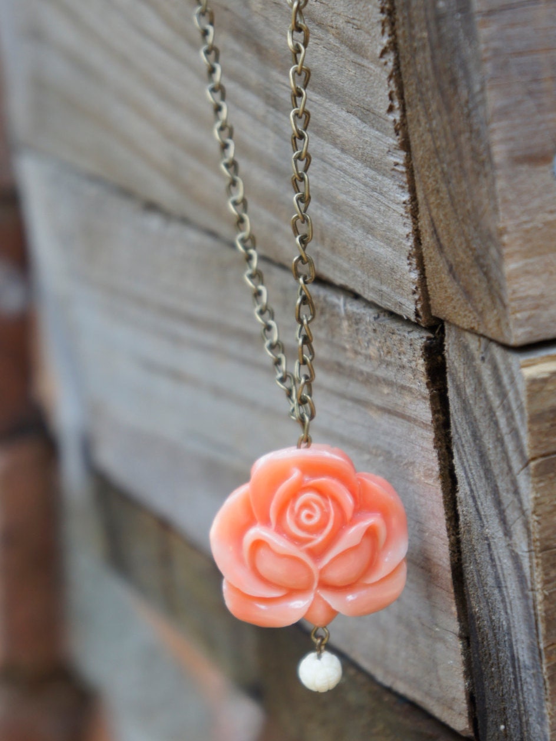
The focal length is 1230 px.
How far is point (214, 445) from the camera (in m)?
0.348
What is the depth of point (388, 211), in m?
0.240
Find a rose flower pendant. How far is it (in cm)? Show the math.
Location: (310, 539)
Opposite edges: (215, 556), (406, 524)
Span in pixels = √((406 − 215)² + (556 − 524)²) = 194 px
True span ≈ 3.8 cm
Distance = focal length × true span ÷ span in pixels = 1230 × 3.8 ÷ 194 = 24.1 cm
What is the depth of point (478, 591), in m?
0.246
